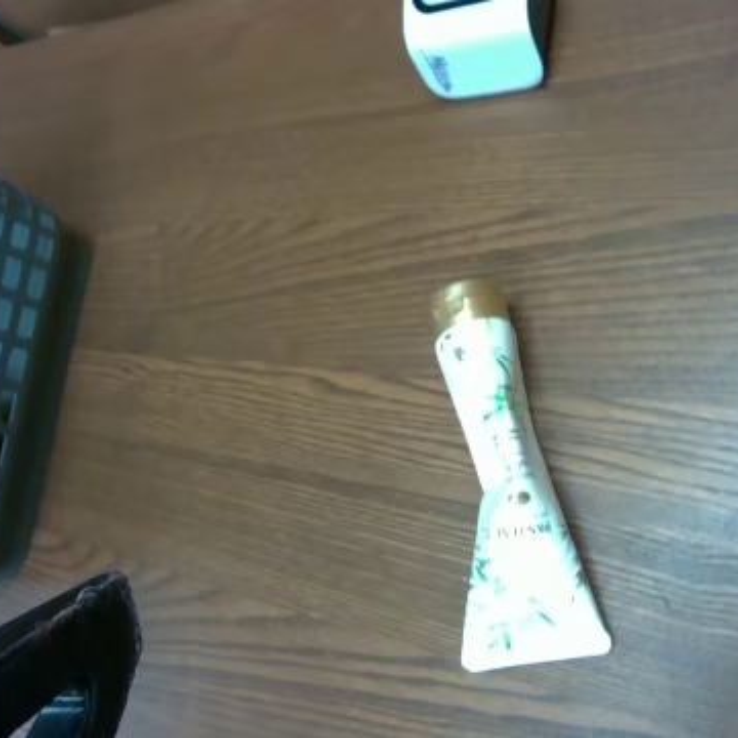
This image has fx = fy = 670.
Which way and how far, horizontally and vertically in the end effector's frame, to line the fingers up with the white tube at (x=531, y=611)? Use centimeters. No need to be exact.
Right: 4 centimeters and down: 19 centimeters.
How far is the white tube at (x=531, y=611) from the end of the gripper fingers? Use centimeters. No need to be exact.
About 27 centimeters.
